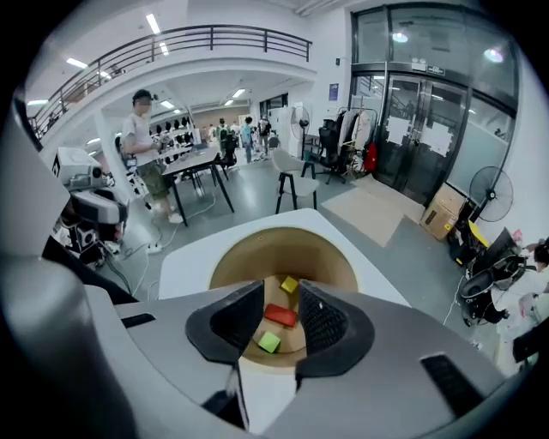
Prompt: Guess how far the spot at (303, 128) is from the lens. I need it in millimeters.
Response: Around 2646 millimeters

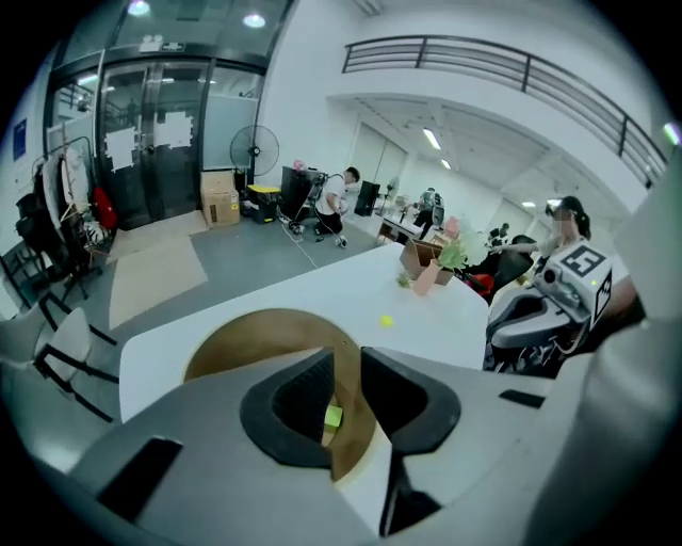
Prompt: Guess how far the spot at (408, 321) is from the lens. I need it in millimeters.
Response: Around 443 millimeters

